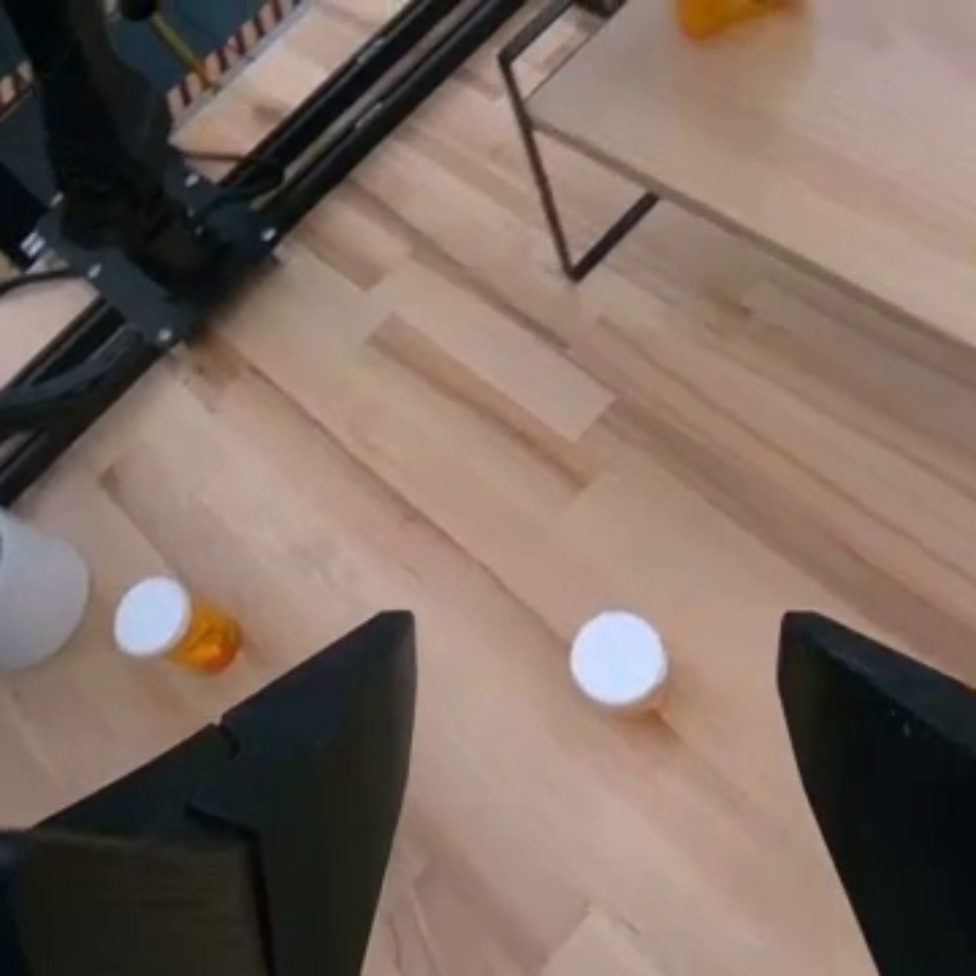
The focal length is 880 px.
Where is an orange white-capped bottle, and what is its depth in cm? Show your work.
Position in the image: (172, 627)
Edges: (116, 609), (243, 638)
Apparent size = sqrt((243 - 116)**2 + (638 - 609)**2) = 130 px
Physical size ~ 7.6 cm
Depth = focal length * physical size / apparent size = 880 * 7.6 / 130 = 51.4 cm
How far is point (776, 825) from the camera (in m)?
0.433
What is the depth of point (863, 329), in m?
0.532
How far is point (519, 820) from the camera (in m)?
0.464
